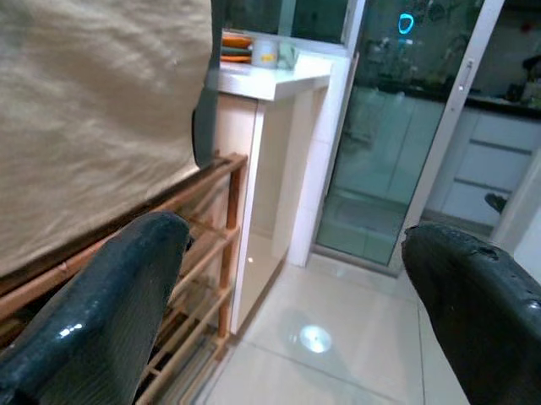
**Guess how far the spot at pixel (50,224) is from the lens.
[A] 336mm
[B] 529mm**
[A] 336mm

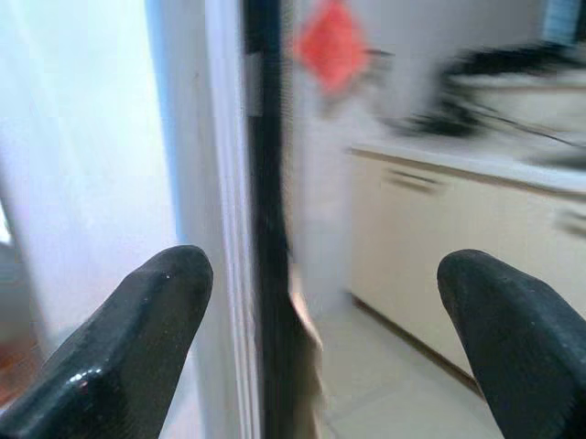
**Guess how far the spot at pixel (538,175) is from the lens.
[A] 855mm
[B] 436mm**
[A] 855mm

